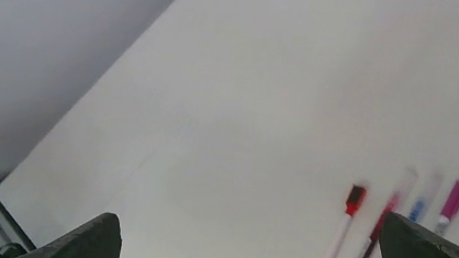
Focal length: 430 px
Which half of the picture would contain the red pen cap at [357, 194], right or left, after a flip that keeps the top and bottom edges where they are?
=> Left
Should the gripper head right in the camera's view if it wants to get sideways closer to the red pen cap at [357, 194]?
=> Yes
